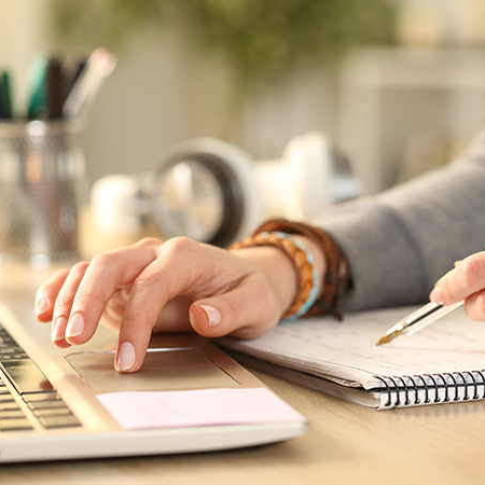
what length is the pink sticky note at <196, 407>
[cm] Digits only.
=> 8
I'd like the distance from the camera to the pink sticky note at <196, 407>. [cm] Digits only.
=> 48
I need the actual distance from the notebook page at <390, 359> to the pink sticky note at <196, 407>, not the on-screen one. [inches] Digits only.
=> 4
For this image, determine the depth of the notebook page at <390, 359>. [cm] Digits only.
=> 55
